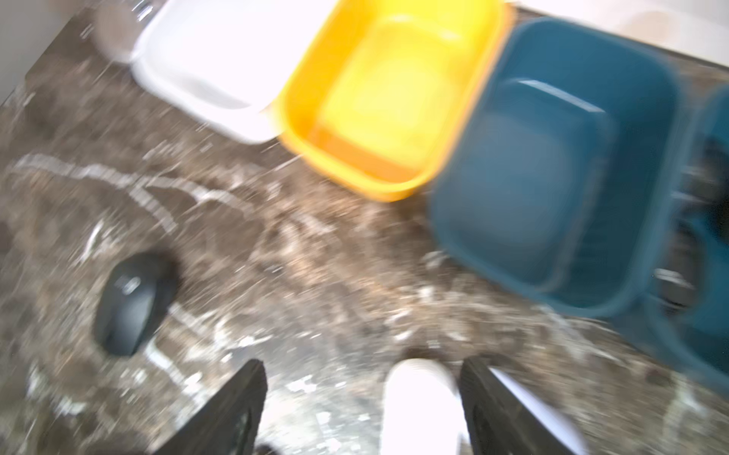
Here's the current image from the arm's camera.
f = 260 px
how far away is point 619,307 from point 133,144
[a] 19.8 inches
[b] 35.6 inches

[a] 19.8 inches

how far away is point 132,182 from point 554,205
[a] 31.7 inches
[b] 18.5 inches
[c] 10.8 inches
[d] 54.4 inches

[b] 18.5 inches

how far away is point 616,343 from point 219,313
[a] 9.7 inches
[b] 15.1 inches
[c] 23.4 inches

[b] 15.1 inches

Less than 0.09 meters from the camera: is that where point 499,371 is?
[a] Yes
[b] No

[b] No

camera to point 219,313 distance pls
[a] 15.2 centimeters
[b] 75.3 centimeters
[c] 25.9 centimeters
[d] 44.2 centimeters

[c] 25.9 centimeters

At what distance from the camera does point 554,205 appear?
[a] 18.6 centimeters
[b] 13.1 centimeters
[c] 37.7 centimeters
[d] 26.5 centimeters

[d] 26.5 centimeters

